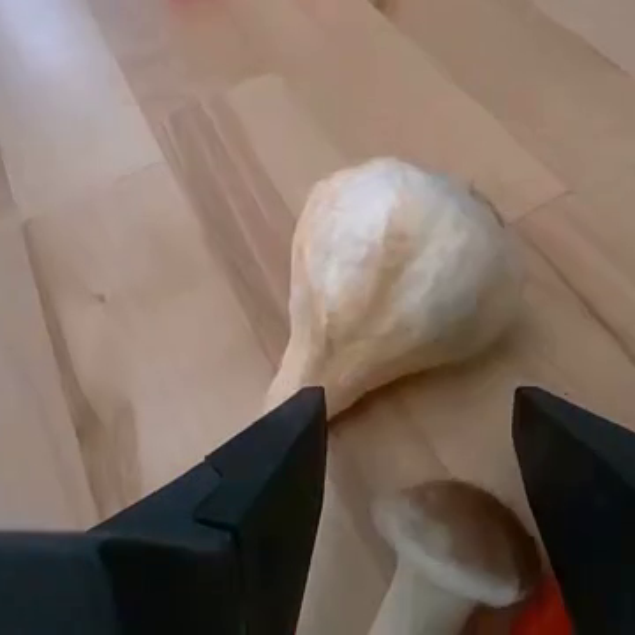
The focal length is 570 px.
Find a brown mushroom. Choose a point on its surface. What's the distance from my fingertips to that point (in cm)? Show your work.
Where the fingertips would meet: pixel (424, 423), depth ≈ 11.0 cm
Brown mushroom: pixel (459, 538), depth ≈ 10.4 cm
Ahead = object depth − fingertip depth = 10.4 − 11.0 = -0.6 cm
Right of the fingertips ≈ 0.6 cm
Down from the fingertips ≈ 2.0 cm
Straight-line distance = √(ahead² + right² + down²) = √((-0.6)² + 0.6² + 2.0²) = 2.2 cm
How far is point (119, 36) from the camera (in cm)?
22.0
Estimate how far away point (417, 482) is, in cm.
11.9
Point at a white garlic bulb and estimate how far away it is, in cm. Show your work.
Location: (404, 293)
Edge pixels: (292, 276), (515, 312)
Span in the image = √((515 − 292)² + (312 − 276)²) = 226 px
True span ≈ 4.8 cm
Distance from the camera = focal length × true span ÷ span in the image = 570 × 4.8 ÷ 226 = 12.1 cm
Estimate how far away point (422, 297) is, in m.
0.11
